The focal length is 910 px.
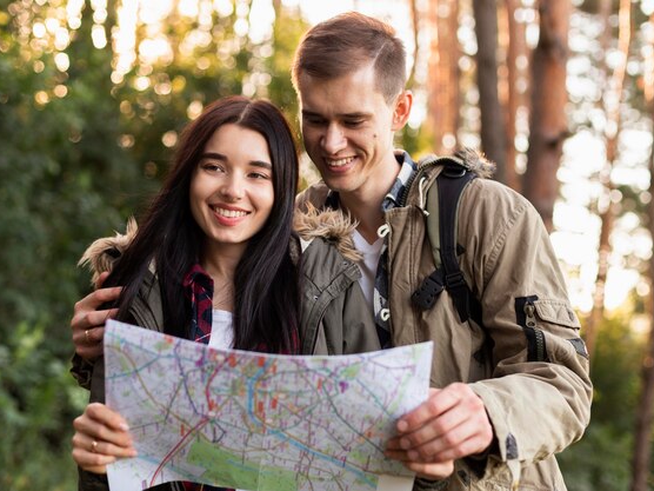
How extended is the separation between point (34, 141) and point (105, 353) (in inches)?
297

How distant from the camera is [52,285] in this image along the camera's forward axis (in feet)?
32.2

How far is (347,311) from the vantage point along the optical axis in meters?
2.74

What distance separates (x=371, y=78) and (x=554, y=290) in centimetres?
94

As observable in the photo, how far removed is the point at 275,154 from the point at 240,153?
0.38 feet

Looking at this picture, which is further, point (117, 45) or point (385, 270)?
point (117, 45)

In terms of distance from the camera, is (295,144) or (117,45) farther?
(117,45)

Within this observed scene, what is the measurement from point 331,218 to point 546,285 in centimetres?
75

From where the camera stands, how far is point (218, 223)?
9.31 feet

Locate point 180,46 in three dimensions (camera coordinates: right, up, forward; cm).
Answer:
(-223, 303, 1389)

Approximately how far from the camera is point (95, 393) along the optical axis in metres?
2.56

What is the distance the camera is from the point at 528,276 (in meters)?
2.60

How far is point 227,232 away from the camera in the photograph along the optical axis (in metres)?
2.84

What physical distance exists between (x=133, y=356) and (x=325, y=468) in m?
0.57

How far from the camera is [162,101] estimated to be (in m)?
12.9

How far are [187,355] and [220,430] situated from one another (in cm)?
23

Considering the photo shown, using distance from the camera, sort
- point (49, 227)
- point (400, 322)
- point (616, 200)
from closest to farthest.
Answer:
point (400, 322) → point (49, 227) → point (616, 200)

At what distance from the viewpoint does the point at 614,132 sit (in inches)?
705

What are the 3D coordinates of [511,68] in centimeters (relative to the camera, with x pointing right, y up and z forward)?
(350, 336, 1742)

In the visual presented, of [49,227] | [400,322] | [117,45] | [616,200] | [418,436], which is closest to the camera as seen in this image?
[418,436]

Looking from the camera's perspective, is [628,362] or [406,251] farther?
[628,362]

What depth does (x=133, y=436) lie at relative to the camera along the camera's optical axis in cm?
238

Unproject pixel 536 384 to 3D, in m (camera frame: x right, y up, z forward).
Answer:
(0.56, -0.37, 2.43)
